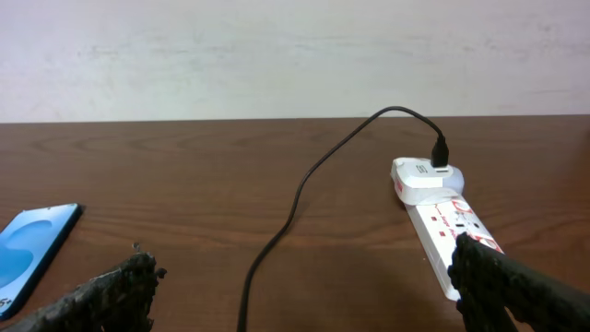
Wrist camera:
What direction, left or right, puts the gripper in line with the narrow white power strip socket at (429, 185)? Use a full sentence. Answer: In the photo, the narrow white power strip socket at (429, 185) is found to the right of the gripper.
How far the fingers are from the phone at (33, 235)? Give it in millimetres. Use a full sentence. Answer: The gap between the jaw tips and the phone at (33, 235) is about 383 millimetres.
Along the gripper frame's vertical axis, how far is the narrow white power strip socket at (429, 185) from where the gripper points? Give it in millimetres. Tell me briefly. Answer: It's 83 millimetres down.
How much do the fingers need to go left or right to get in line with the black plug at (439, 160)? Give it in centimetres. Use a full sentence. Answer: Seen from the wrist camera, the black plug at (439, 160) is offset from the fingertips by 16.1 centimetres to the right.
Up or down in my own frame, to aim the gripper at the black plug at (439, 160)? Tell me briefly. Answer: Move down.
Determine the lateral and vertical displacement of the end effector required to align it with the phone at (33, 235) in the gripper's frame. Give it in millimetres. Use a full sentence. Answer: Move the gripper 296 millimetres to the left and 142 millimetres down.
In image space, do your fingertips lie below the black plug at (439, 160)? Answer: Yes.
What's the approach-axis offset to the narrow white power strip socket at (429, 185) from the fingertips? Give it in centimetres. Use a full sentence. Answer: In the gripper's forward direction, the gap from the tips to the narrow white power strip socket at (429, 185) measures 21.3 centimetres.
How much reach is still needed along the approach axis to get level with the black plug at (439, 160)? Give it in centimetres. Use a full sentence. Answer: To be level with the black plug at (439, 160), the gripper must still advance 23.2 centimetres.
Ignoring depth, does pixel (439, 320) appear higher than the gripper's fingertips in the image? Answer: No.
